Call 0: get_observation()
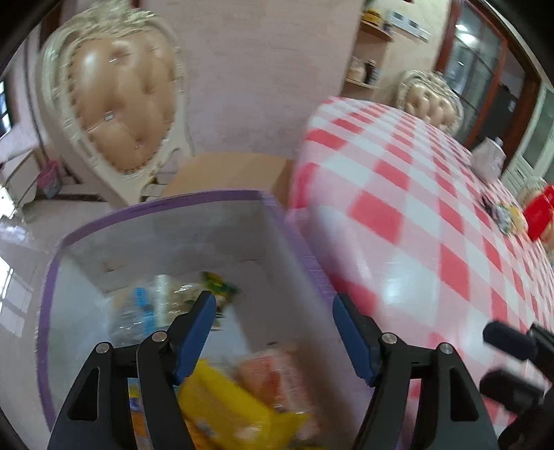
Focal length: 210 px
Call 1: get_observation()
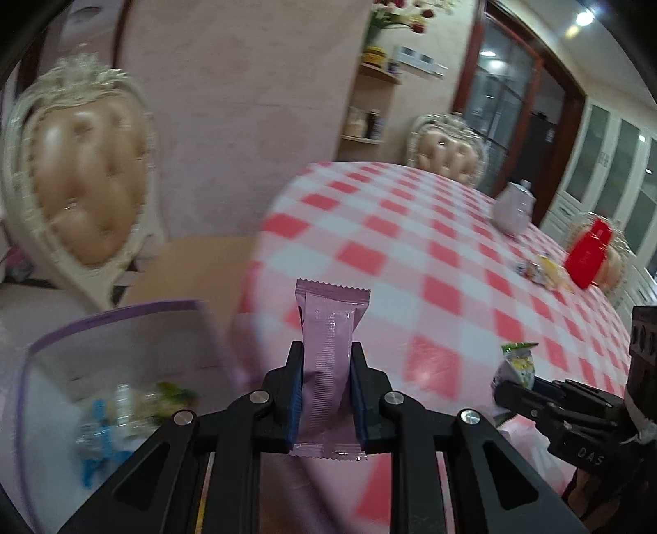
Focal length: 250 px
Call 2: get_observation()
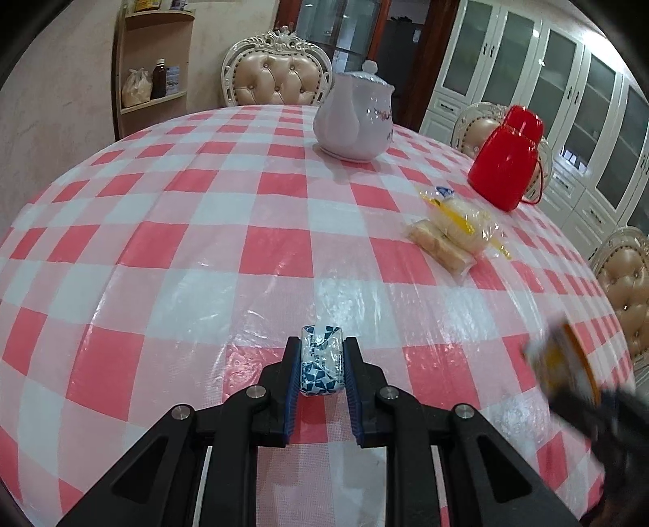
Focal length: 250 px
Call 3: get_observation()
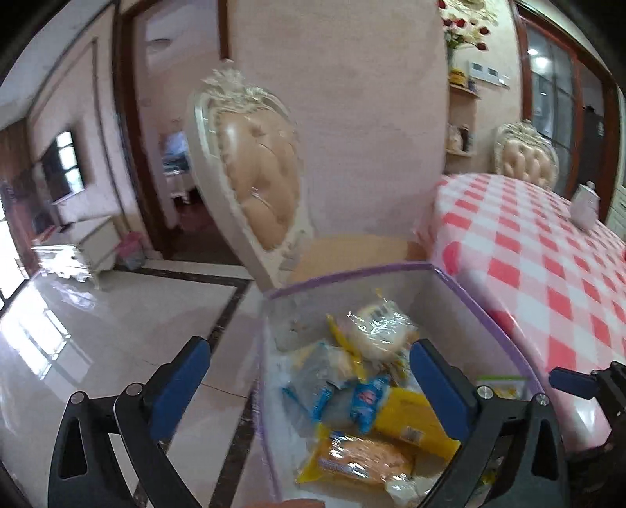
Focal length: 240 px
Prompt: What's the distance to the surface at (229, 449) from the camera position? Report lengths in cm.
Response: 67.1cm

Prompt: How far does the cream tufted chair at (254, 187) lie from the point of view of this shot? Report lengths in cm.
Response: 47.8cm

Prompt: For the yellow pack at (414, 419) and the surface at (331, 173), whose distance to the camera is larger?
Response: the surface at (331, 173)

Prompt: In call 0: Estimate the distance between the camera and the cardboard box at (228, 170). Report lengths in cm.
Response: 60.7cm

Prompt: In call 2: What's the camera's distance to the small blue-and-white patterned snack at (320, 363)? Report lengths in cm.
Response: 11.1cm

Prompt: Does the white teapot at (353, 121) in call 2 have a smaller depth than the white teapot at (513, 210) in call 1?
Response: yes

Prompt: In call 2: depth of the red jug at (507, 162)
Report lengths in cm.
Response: 35.5cm

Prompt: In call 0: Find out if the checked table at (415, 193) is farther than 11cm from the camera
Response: yes

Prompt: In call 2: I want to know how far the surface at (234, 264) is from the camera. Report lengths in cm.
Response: 17.7cm

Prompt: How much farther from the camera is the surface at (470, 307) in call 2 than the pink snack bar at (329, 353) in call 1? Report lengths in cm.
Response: 8.4cm

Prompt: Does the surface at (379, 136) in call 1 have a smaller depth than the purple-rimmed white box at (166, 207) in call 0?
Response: no

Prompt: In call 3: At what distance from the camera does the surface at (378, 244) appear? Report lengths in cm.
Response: 78.5cm

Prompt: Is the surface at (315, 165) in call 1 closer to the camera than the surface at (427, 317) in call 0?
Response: no

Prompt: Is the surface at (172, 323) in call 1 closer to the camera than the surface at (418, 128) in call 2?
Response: yes

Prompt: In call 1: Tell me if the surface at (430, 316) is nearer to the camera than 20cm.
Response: no

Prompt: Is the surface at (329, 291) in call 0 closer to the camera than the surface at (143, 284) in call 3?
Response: yes

